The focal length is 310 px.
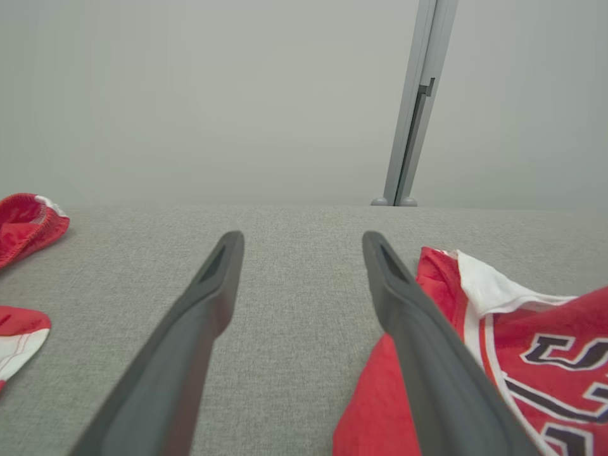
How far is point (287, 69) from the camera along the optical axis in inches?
22.47

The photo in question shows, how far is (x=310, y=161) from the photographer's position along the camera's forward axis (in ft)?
2.182

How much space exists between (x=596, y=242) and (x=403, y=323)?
1.392 feet

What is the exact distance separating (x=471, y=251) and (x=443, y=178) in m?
0.423

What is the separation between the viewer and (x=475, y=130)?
0.631 m

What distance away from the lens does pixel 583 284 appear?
274 millimetres

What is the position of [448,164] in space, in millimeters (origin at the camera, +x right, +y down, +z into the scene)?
(322, -140, 674)

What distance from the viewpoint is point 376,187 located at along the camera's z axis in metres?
0.699

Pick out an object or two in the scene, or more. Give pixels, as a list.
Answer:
- garment [591, 329]

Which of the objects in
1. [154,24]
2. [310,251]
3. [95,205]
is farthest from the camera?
[154,24]

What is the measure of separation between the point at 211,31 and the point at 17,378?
56.4cm

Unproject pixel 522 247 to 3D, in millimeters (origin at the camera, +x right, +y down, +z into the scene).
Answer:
(238, 22, 327)

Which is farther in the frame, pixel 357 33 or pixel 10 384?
pixel 357 33

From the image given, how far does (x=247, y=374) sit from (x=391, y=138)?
56.8 cm

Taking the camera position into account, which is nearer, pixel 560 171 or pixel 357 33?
pixel 357 33

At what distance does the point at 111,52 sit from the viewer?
554 millimetres

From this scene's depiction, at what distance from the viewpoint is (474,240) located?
33.9cm

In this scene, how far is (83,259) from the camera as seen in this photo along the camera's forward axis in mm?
293
